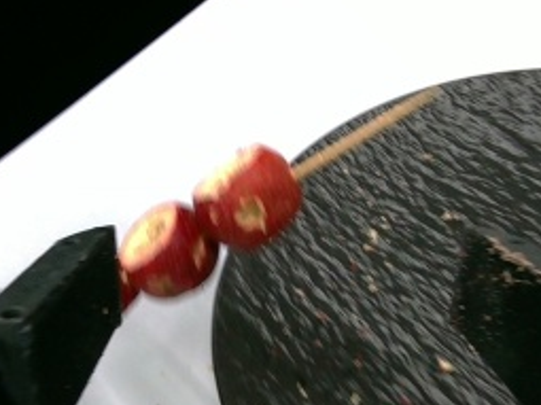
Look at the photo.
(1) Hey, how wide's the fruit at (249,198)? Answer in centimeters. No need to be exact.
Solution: 3 centimeters
